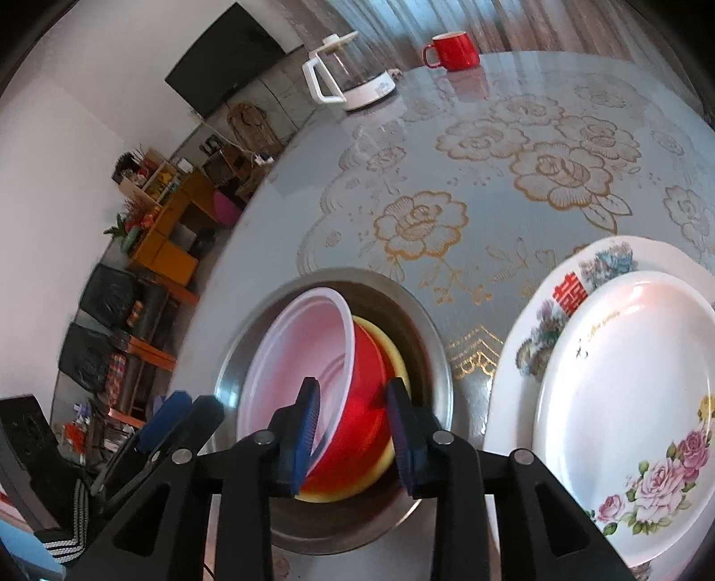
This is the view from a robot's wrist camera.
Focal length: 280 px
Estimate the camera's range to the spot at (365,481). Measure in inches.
Its depth is about 4.2 in.

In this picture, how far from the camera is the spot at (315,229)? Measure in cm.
It's roughly 31.2 cm from the lens.

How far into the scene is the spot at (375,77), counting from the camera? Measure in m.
The spot at (375,77) sits about 0.395 m away.

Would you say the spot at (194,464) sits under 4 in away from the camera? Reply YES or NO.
YES.

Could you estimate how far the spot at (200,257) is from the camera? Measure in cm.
266.9 cm, roughly.

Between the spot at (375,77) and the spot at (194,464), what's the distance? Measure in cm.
The distance is about 61.4 cm.

